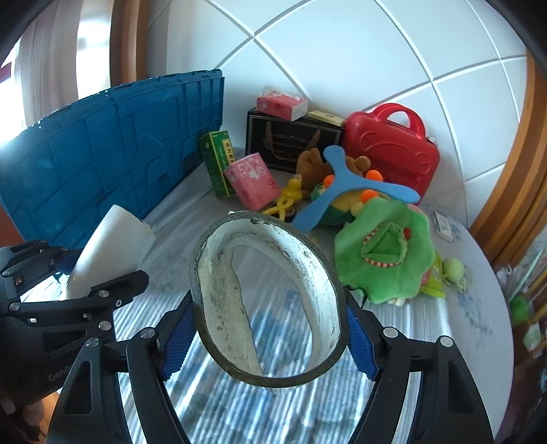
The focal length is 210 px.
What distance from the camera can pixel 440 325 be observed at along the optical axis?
298 millimetres

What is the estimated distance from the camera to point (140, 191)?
354 millimetres

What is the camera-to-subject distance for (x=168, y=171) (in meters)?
0.435

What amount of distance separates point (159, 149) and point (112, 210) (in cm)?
32.9

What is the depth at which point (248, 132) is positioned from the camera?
571 millimetres

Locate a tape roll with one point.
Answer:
(270,301)

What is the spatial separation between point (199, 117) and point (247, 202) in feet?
0.886

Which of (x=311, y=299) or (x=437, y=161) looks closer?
(x=311, y=299)

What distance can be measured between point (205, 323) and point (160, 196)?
0.444 meters

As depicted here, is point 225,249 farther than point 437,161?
No

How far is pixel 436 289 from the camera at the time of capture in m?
0.342

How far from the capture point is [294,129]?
1.815 feet

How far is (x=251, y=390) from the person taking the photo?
8.89 inches

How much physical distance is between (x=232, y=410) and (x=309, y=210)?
0.365 meters

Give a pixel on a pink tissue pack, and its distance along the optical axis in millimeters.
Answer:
[282,106], 495 millimeters

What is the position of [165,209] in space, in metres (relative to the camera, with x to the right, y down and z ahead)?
(-0.256, -0.057, 0.466)

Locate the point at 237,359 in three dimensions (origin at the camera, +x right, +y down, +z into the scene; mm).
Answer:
(-17, 65, 94)

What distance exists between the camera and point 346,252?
391mm

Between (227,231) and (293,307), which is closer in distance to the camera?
(227,231)

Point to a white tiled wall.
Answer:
(342, 51)
